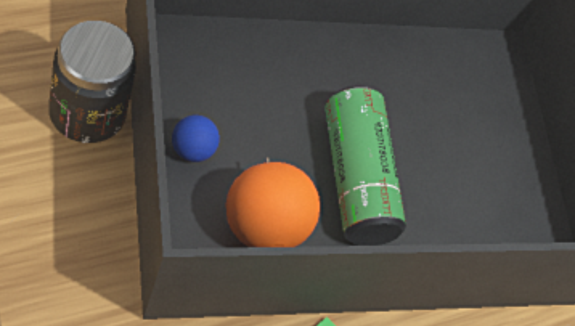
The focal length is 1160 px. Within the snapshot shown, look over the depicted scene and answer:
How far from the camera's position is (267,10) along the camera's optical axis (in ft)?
3.552

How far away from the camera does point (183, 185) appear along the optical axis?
991 mm

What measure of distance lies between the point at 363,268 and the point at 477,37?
1.151 ft

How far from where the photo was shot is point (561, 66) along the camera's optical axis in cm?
107.7

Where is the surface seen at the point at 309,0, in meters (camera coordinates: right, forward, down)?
(0.020, 1.076, -0.150)

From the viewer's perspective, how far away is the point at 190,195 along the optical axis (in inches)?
38.88

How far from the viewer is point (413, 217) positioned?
102.6cm

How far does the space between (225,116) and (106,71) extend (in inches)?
5.85

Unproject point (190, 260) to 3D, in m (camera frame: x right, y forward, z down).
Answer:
(-0.069, 0.838, 0.070)

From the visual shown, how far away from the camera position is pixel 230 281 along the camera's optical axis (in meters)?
0.881

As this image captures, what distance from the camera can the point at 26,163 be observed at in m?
0.972

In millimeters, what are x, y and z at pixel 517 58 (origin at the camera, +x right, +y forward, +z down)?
(229, 1142, -104)

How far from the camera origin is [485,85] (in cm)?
111.6

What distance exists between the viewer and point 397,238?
39.85 inches
